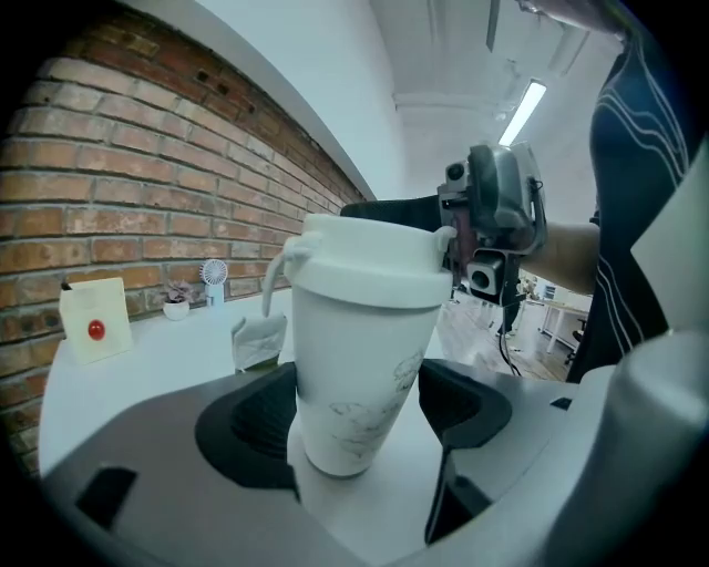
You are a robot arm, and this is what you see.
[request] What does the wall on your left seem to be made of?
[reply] Brick.
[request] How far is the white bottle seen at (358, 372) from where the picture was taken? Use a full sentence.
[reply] From the viewpoint of this photo, the white bottle seen at (358, 372) is 5.8cm away.
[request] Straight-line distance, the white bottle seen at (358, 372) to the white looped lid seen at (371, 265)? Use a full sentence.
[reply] Taking depth into account, the white bottle seen at (358, 372) and the white looped lid seen at (371, 265) are 4.0cm apart.
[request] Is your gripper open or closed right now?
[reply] Open, with the cup between its fingers.
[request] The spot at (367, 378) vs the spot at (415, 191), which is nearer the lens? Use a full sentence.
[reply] The spot at (367, 378) and the spot at (415, 191) differ in depth, and the closer of them is the spot at (367, 378).
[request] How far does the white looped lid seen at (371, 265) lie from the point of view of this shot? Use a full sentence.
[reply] The z-distance from the camera to the white looped lid seen at (371, 265) is 5.0cm.
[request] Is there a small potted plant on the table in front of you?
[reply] Yes, there is.
